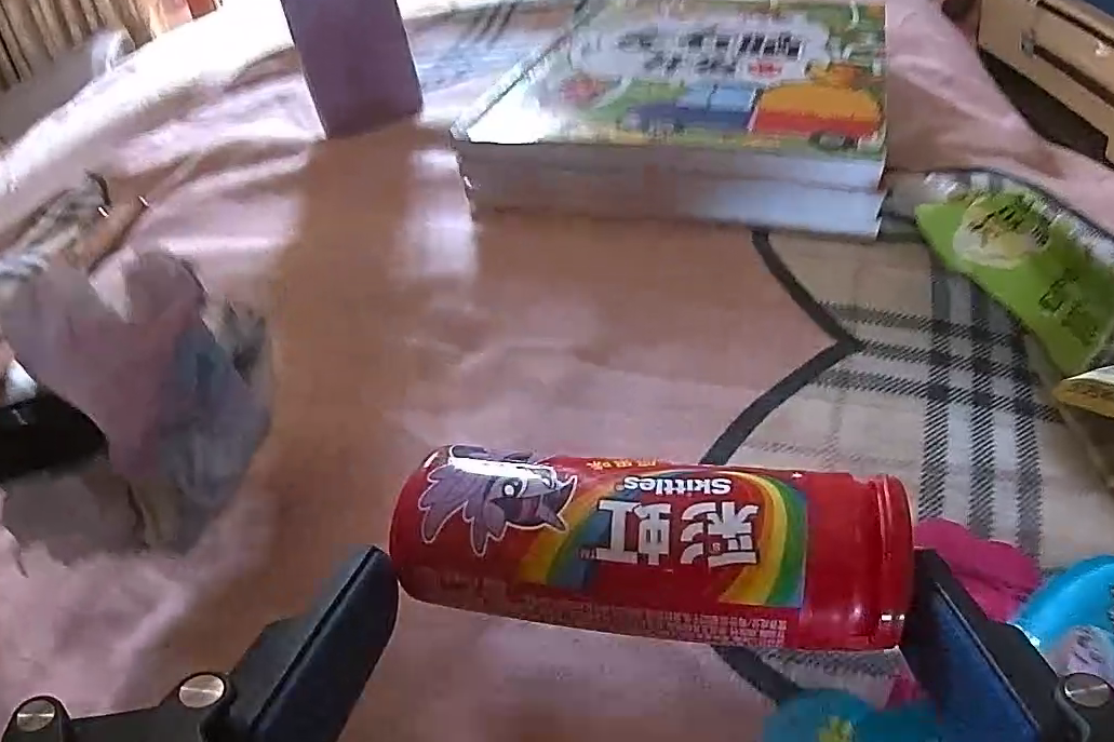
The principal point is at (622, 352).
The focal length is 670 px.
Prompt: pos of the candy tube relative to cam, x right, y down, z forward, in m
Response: (0.003, 0.028, 0.101)

